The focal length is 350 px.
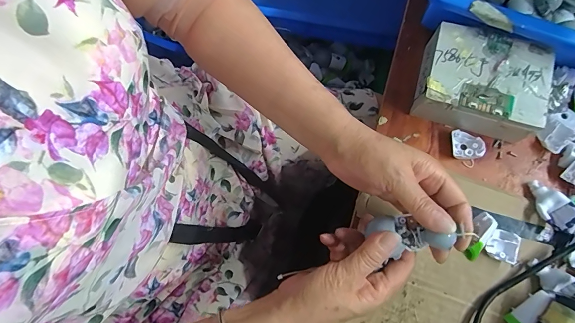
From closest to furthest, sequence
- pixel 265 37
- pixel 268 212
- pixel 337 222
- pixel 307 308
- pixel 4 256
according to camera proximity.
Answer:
pixel 4 256, pixel 307 308, pixel 265 37, pixel 268 212, pixel 337 222

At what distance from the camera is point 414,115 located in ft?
1.336

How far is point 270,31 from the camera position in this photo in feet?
1.061

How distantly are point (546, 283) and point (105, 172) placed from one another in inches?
15.97

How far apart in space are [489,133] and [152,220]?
360mm

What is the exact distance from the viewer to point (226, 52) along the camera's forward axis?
0.320 m

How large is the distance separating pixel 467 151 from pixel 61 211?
0.377 m

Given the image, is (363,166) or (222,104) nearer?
(363,166)

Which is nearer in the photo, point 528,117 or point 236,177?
point 528,117

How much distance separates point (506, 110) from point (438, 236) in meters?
0.164

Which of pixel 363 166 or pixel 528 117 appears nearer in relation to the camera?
pixel 363 166

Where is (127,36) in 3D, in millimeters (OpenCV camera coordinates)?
(-96, -75, 211)

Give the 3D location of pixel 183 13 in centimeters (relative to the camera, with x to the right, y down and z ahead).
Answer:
(-9.4, -13.4, 31.8)

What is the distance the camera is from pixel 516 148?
0.396 meters

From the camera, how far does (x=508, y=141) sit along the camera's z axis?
39.5 centimetres

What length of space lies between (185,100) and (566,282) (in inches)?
17.32

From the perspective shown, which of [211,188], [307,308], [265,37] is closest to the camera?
[307,308]

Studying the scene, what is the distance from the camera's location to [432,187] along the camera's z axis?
0.967 feet

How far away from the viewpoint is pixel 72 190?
0.176 metres

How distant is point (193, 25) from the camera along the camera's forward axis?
0.320 meters

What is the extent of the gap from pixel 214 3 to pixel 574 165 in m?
0.404

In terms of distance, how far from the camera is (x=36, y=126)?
16.7 cm

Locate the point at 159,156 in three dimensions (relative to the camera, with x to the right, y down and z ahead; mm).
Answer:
(-112, -5, 308)
